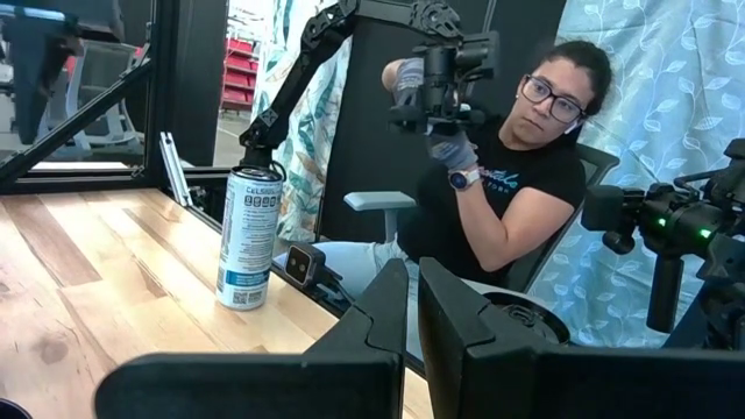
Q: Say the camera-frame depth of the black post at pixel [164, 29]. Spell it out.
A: sixty-three centimetres
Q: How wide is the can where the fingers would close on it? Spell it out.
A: five centimetres
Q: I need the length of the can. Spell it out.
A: sixteen centimetres
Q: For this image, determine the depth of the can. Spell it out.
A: thirty-nine centimetres
